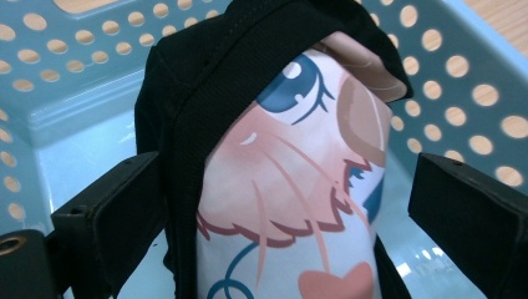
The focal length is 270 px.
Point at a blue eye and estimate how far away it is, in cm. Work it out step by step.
Position in the image: (290, 99)
Endpoints: (278, 75), (313, 110)
Size in the image = sqrt((313 - 278)**2 + (110 - 75)**2) = 49 px
True size ~ 1.5 cm
Depth = focal length * true size / size in the image = 270 * 1.5 / 49 = 8.3 cm
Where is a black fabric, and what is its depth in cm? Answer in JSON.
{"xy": [213, 64], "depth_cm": 8.2}
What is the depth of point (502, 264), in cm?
6.2
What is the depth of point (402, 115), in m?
0.143
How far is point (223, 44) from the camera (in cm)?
8.2
